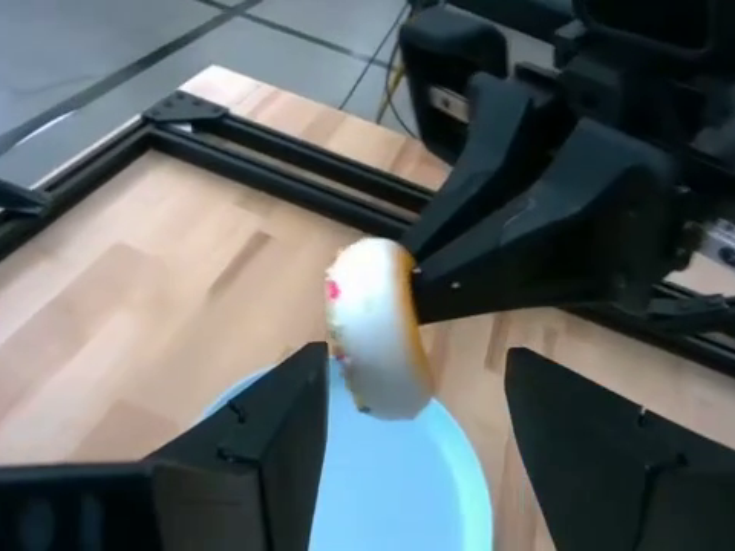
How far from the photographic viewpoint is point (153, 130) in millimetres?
485

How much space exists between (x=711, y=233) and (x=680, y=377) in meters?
0.35

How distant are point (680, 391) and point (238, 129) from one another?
0.48 metres

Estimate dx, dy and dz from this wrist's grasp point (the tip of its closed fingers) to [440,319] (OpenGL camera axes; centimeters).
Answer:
(0.8, 0.8, -3.0)

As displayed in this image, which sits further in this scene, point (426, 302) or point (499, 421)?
point (499, 421)

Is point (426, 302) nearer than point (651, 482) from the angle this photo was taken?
No

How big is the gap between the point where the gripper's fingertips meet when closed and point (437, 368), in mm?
273

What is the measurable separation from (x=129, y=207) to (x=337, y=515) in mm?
306

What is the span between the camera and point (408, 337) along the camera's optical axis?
0.12 metres

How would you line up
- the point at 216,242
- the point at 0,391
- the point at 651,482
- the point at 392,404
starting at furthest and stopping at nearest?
1. the point at 216,242
2. the point at 0,391
3. the point at 392,404
4. the point at 651,482

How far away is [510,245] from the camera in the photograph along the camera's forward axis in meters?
0.13

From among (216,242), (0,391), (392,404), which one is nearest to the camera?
(392,404)

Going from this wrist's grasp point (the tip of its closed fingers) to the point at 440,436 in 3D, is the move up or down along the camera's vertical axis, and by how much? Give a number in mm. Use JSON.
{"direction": "down", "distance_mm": 86}

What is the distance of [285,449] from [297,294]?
332mm

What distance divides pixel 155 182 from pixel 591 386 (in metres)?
0.45

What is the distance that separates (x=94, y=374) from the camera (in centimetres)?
32.2

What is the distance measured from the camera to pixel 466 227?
0.479ft

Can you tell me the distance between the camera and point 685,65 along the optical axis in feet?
0.44

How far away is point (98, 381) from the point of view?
319 millimetres

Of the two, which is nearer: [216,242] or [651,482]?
[651,482]

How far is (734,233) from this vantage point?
124mm

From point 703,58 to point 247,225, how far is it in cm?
36.7

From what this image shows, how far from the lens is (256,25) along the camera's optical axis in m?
2.73

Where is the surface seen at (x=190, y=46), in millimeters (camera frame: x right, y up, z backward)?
(-859, 1114, -2432)

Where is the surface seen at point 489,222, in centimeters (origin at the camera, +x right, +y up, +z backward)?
(3.3, 1.4, -13.5)

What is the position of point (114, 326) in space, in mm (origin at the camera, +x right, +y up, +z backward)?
(-176, -36, -348)

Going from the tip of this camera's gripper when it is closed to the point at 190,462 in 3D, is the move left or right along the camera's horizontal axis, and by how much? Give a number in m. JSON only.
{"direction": "left", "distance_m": 0.034}
